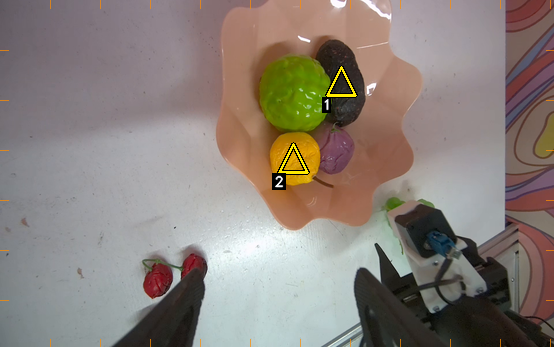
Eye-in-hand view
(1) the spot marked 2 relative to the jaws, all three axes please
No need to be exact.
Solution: right 0.02 meters, up 0.01 meters, forward 0.11 meters
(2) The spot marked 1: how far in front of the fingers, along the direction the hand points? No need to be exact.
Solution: 0.17 meters
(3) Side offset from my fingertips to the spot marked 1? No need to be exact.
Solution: right 0.07 meters
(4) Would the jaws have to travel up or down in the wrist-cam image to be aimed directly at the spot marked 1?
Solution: up
